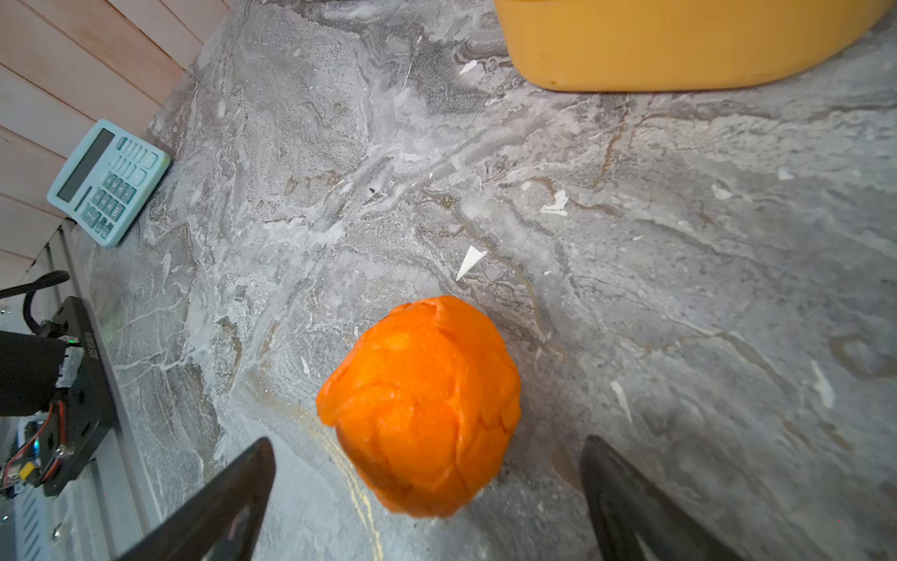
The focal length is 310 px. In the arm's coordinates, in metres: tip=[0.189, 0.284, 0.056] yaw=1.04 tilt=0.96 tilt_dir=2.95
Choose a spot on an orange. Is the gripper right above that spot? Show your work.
Orange: at (421, 407)
Going straight down, the gripper lands at: (432, 455)
Gap right in the image ≈ 0.005 m, ignoring height (the point only appears left of the landing spot because of the viewpoint)
Gap up in the image ≈ 0.012 m
Image right, in the arm's axes = (cos(yaw), sin(yaw)) = (cos(1.04), sin(1.04)) = (0.506, 0.862)
Image up, in the arm's axes = (-sin(yaw), cos(yaw)) = (-0.862, 0.506)
Move = gap right × image right + gap up × image up = 0.005 × (0.506, 0.862) + 0.012 × (-0.862, 0.506) = (-0.008, 0.010) m
Target = tip + move = (0.189, 0.284) + (-0.008, 0.010) = (0.181, 0.294) m
Length of the move = √((-0.008)² + 0.010²) = 0.013 m
Lined up (within 0.02 m)? 0.013 < 0.02, so yes
